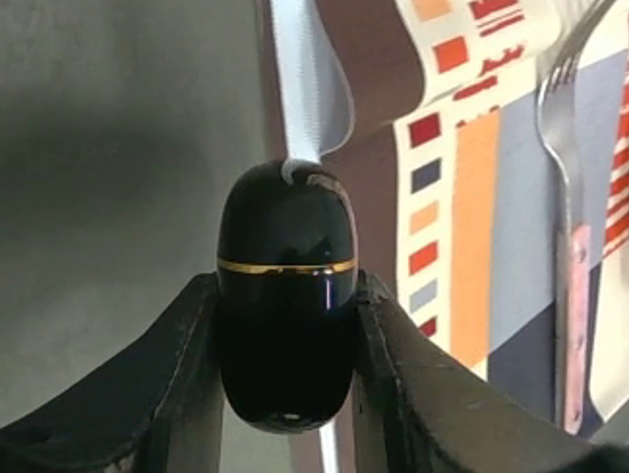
[request] What would a ruler say the small black earbud at pixel (287, 262) is, lengthwise (cm)? A rough figure will do. Answer in a sentence.
[reply] Taking its longest dimension, the small black earbud at pixel (287, 262) measures about 4 centimeters.
[request] What's the camera's distance to the small black earbud at pixel (287, 262) (cm)? A rough figure will do. Answer in a sentence.
[reply] The camera depth at the small black earbud at pixel (287, 262) is 12 centimeters.
[request] Ignore everything else; how wide is the small black earbud at pixel (287, 262) (cm)? A rough figure will do. Answer in a sentence.
[reply] Edge to edge, the small black earbud at pixel (287, 262) spans 2 centimeters.
